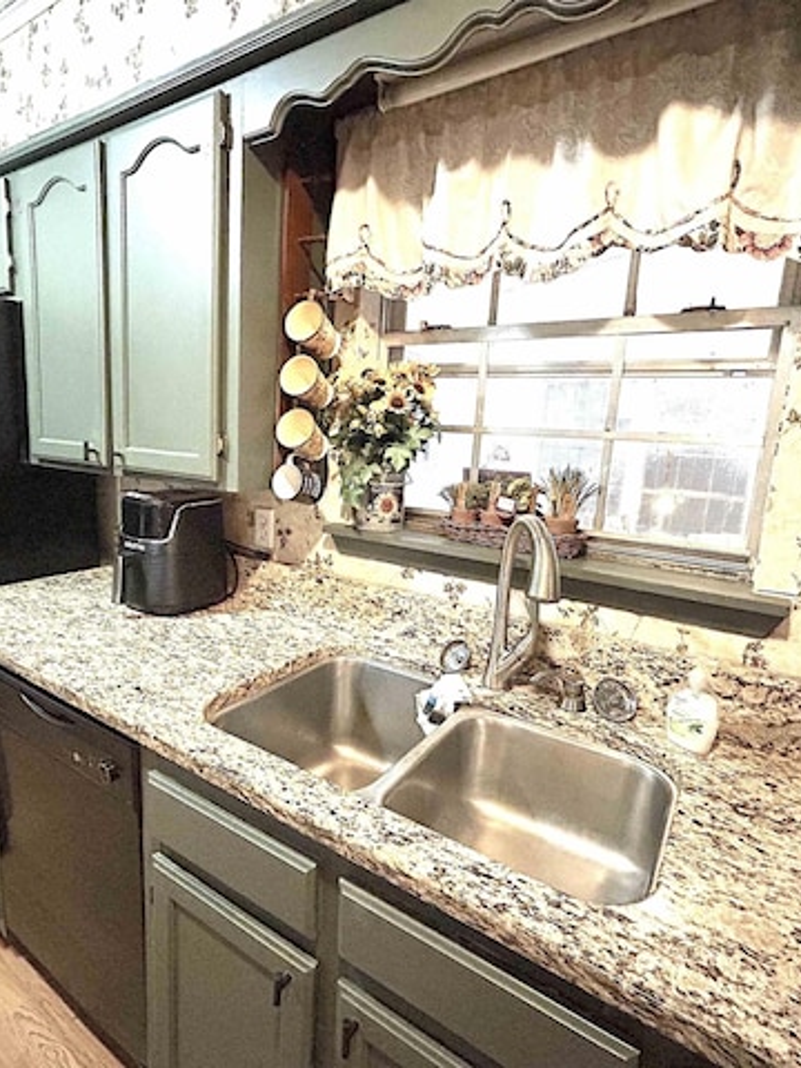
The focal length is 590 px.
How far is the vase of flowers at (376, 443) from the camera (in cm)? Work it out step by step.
Endpoints: (386, 362), (387, 526)
Physical size ≈ 39.2 cm
Size in pixels = √((387 - 386)² + (526 - 362)²) = 164 px
Distance = focal length × physical size / size in pixels = 590 × 39.2 / 164 = 141.0 cm
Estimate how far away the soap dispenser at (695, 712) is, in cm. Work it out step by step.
Endpoints: (698, 667), (698, 756)
Physical size ≈ 14.8 cm
Size in pixels = 756 - 667 = 89 px
Distance = focal length × physical size / size in pixels = 590 × 14.8 / 89 = 98.1 cm
